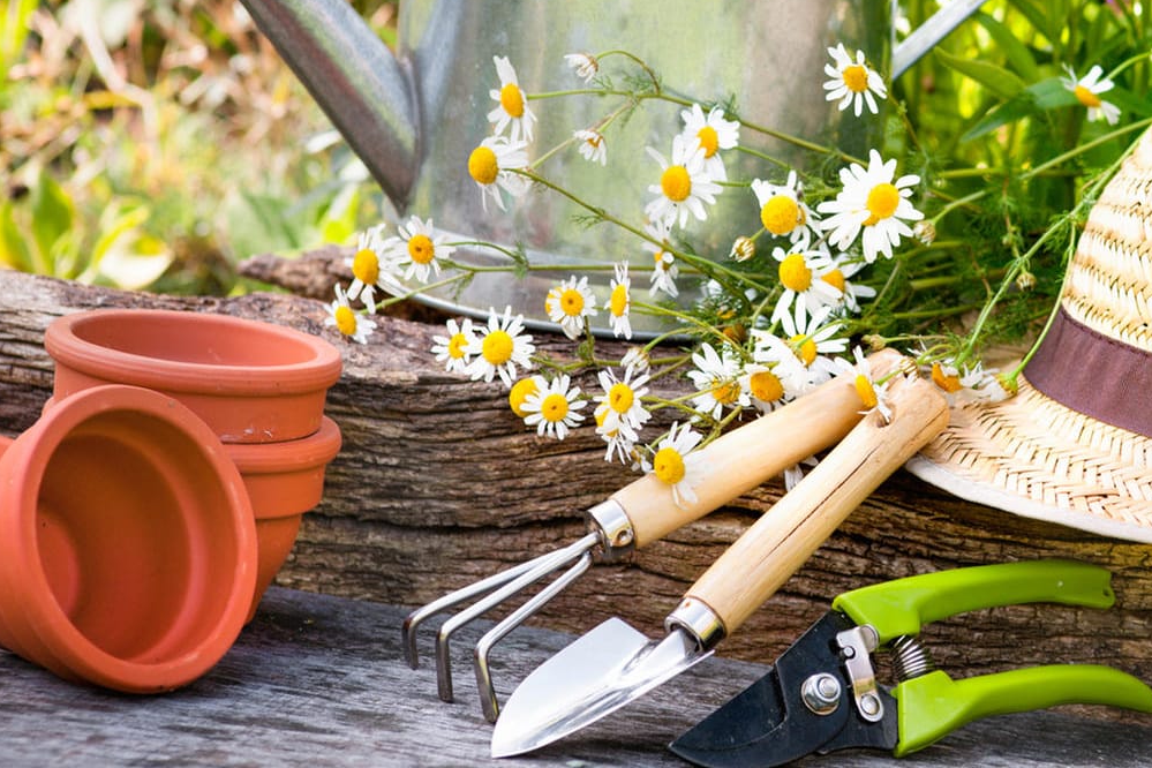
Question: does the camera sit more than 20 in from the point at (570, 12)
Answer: Yes.

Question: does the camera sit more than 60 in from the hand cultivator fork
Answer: No.

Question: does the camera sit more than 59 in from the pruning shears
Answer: No.

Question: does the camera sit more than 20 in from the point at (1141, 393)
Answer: Yes.

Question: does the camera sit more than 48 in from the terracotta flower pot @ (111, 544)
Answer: No.

